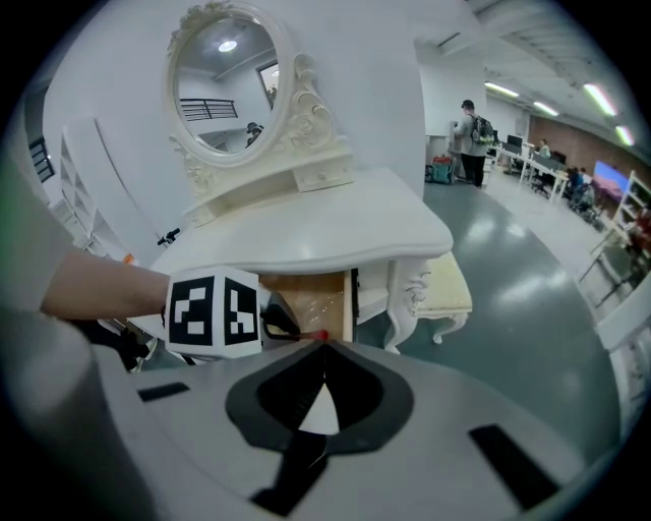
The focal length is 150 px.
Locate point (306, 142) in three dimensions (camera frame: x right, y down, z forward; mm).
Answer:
(-70, -410, 448)

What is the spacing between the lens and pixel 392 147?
470 millimetres

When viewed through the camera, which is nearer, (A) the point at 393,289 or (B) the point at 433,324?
(A) the point at 393,289

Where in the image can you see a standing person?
(472, 133)

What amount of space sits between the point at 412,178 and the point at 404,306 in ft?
1.749

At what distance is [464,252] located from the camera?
1168 millimetres

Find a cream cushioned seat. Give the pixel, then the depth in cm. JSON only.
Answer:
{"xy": [448, 285], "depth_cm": 53.6}

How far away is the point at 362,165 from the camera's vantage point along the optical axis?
1.705 ft

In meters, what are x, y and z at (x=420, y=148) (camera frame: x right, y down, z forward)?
(0.361, -0.444, 0.461)

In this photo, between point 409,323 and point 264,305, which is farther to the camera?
point 409,323

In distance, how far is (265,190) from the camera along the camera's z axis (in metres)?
0.485

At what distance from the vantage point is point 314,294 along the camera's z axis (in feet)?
1.083

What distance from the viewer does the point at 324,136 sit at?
0.434 metres

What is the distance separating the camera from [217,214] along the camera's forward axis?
1.821 ft

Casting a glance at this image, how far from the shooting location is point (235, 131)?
1.496ft

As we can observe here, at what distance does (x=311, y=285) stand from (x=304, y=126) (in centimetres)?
50.9

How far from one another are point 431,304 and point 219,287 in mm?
635

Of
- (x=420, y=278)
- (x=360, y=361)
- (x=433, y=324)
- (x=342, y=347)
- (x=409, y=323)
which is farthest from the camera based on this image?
(x=433, y=324)

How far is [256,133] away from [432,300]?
0.924 meters
